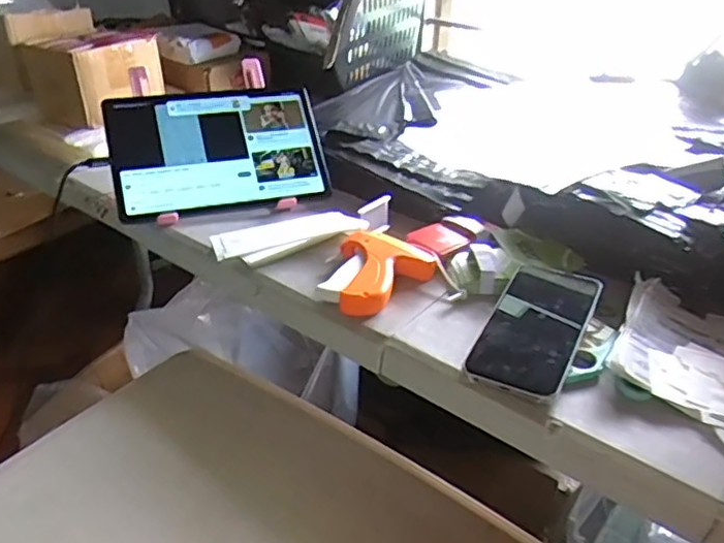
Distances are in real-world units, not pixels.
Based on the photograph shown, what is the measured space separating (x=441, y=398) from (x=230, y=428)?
18.8 centimetres

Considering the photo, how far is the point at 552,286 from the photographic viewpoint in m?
0.58

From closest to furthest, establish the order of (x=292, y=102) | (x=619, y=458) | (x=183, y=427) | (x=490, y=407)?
(x=619, y=458), (x=490, y=407), (x=183, y=427), (x=292, y=102)

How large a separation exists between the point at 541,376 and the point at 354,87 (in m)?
0.66

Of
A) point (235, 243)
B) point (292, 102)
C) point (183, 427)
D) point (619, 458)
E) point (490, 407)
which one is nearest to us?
point (619, 458)

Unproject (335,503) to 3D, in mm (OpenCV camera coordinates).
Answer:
(-21, 183, 494)

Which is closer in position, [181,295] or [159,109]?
[159,109]

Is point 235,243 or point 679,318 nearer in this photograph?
point 679,318

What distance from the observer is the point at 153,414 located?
22.02 inches

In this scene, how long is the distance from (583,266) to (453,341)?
17.6cm

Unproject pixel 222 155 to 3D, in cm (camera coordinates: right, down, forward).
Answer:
(-16.5, -13.7, 74.5)

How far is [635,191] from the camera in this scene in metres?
0.66

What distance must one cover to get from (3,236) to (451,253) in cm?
106.3

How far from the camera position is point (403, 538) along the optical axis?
0.47 meters

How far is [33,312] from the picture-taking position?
1442 mm

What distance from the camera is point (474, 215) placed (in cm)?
69.0

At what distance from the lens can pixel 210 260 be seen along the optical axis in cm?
65.8

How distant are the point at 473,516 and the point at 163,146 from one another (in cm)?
51.9

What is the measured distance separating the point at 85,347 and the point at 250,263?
1.03 metres

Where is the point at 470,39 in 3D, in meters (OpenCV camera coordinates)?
(0.177, -0.380, 1.056)

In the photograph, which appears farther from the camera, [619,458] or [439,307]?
[439,307]

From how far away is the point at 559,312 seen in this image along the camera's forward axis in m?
0.56

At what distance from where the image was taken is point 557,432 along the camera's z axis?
47.1cm
